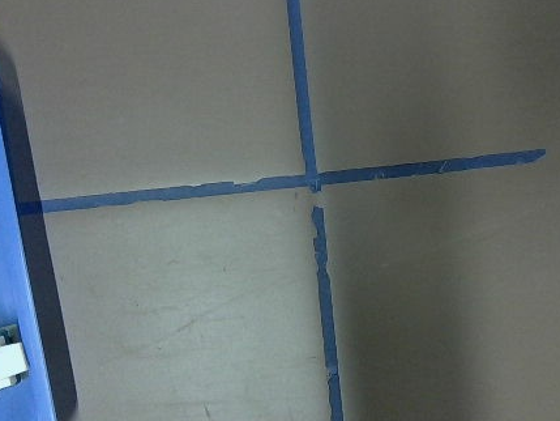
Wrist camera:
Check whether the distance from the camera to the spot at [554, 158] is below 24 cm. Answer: no
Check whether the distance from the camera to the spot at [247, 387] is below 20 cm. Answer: no
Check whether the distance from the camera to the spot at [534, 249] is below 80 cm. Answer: yes
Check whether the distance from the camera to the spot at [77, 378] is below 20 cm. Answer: no
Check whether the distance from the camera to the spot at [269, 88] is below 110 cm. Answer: yes
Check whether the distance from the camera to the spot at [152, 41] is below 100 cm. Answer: yes
